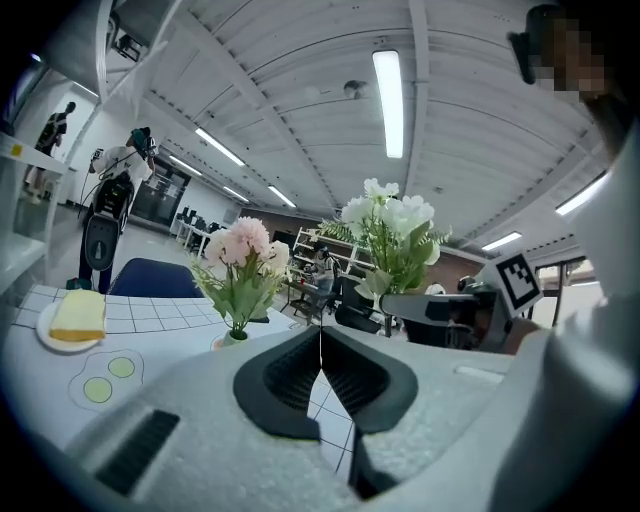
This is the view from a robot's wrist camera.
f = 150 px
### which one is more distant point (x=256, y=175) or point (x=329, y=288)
Point (x=256, y=175)

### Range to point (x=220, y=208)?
14.5 ft

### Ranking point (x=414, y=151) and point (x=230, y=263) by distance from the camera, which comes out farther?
Point (x=414, y=151)

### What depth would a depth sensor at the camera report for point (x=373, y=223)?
0.8 ft

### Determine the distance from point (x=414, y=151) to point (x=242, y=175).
14.4 ft

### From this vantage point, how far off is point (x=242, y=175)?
12.9 ft

